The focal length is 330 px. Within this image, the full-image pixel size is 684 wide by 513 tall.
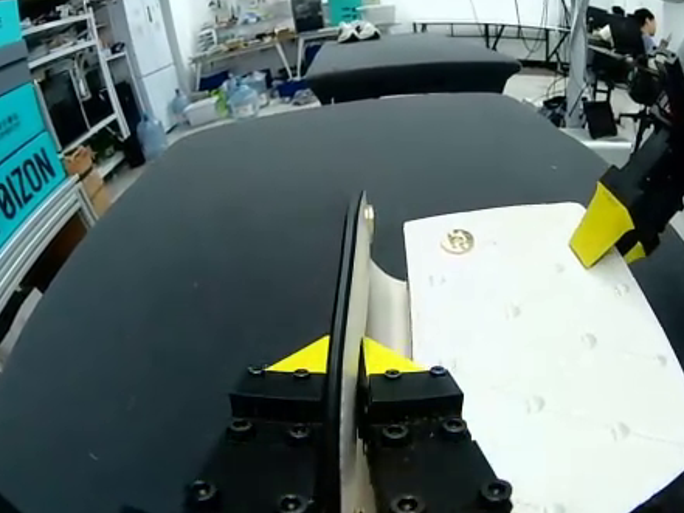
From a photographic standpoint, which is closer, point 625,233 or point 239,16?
point 625,233

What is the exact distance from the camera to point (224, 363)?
0.641 ft

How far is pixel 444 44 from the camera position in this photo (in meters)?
1.171

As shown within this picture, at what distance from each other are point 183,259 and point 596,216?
320 mm

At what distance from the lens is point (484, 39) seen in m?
3.755

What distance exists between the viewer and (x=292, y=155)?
0.416 metres

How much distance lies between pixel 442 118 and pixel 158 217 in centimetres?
42.3

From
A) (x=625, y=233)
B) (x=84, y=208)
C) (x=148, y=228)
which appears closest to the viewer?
(x=625, y=233)

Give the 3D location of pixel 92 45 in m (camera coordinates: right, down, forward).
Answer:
(-2.659, -2.108, 2.133)

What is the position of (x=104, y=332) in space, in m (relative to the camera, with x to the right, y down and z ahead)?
(-0.202, 0.070, 0.222)

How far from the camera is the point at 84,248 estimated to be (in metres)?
0.329

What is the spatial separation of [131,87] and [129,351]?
407.3 cm

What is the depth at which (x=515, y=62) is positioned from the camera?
83.4 centimetres

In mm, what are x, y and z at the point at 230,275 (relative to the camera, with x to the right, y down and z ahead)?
(-91, 16, 259)

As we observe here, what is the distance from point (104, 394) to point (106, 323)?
7.6 cm

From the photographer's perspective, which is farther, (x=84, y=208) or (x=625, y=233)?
(x=84, y=208)

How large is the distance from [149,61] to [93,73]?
0.863 meters

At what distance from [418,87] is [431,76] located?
5.7 centimetres

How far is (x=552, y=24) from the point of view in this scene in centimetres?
315.9

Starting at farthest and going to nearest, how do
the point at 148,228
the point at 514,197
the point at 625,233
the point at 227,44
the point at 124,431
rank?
1. the point at 227,44
2. the point at 148,228
3. the point at 514,197
4. the point at 124,431
5. the point at 625,233

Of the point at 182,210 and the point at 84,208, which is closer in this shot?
the point at 182,210

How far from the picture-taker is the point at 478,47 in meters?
1.051

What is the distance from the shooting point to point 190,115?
3.496m
